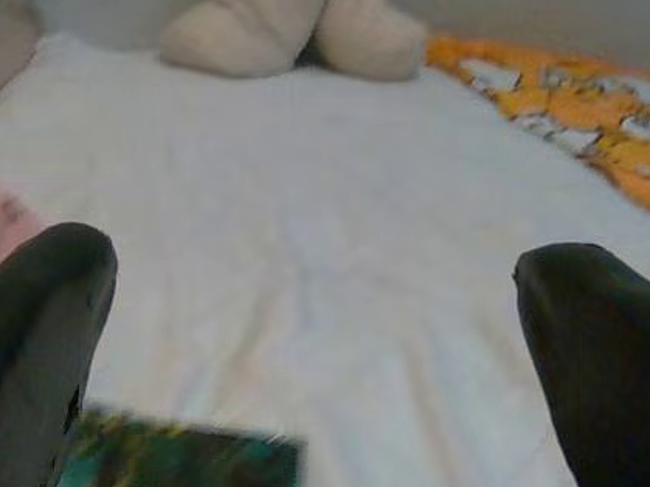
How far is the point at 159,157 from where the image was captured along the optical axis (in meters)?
0.70

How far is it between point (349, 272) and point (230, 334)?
13.8 cm

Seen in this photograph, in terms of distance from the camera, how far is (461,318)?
1.631ft

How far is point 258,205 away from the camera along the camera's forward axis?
0.63 metres

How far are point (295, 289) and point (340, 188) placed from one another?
21.8 centimetres

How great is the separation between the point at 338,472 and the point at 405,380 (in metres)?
0.10

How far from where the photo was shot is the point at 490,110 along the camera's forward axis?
3.416 feet

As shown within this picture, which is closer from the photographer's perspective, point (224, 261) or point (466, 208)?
point (224, 261)

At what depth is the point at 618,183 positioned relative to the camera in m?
0.80

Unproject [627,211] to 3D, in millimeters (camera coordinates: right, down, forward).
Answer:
(333, -36, 733)

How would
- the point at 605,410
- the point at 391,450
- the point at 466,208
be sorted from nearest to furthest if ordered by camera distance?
the point at 605,410
the point at 391,450
the point at 466,208

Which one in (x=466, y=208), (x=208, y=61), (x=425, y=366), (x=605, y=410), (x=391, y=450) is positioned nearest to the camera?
(x=605, y=410)

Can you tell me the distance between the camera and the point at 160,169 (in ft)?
2.21

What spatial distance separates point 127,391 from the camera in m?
0.36

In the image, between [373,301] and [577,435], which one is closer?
[577,435]

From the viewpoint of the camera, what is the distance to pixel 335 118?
0.90 meters

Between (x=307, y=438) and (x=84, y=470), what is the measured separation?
122 mm

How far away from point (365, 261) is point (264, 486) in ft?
0.88

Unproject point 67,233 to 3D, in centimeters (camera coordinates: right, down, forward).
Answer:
(-3.9, -0.1, 9.4)

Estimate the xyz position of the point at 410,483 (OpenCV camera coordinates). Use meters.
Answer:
(0.044, 0.126, 0.346)

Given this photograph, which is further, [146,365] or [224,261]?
[224,261]

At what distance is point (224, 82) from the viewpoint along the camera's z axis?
3.251 ft

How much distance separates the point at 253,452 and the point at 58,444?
0.886ft
